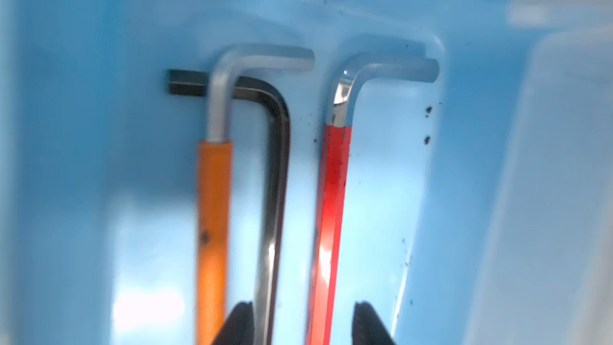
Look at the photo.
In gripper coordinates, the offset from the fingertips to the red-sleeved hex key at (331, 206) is 13mm to the right, 0mm up and 50mm forward.
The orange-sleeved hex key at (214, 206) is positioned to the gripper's left.
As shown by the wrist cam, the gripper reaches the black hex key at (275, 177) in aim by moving up.
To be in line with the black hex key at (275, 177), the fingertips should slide 11mm to the left.
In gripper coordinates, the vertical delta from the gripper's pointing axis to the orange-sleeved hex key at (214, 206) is 17mm up.
